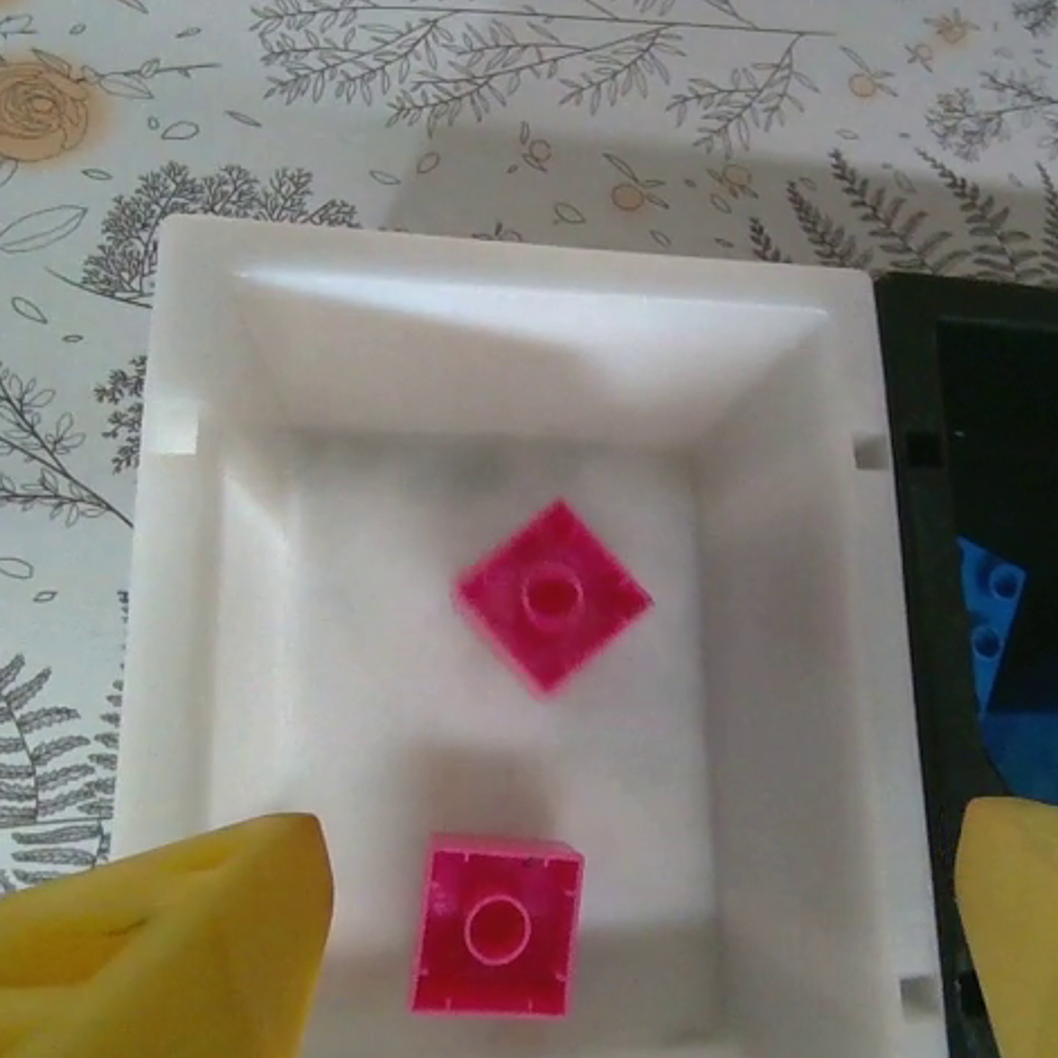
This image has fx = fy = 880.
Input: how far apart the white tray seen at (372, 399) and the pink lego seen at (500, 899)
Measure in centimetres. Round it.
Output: 11 cm
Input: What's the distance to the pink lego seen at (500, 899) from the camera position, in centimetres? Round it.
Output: 18 cm
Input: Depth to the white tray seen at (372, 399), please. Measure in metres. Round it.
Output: 0.18 m
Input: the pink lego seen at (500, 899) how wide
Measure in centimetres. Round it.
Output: 3 cm
